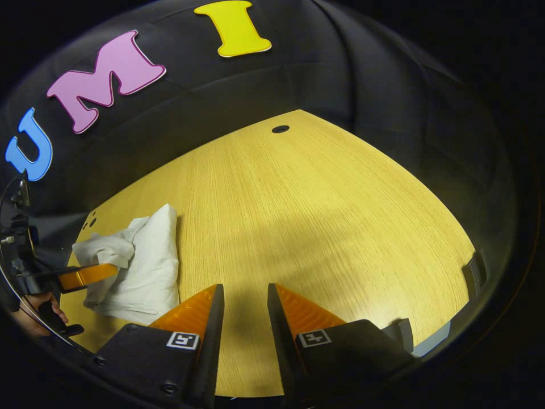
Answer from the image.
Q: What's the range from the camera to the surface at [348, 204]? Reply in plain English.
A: 11.0 in.
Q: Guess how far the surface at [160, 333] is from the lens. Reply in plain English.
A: Depth: 2.2 in.
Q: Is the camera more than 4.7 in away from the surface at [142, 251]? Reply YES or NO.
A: YES.
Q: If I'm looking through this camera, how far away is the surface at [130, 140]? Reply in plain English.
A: Close to 16.9 in.
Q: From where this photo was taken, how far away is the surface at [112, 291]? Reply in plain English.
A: It's roughly 8.4 in from the lens.
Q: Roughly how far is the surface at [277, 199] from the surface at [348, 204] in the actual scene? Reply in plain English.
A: Roughly 4.9 in.
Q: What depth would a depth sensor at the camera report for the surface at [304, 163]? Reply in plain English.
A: 14.9 in.
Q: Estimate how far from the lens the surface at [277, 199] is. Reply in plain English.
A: I'd estimate 12.7 in.
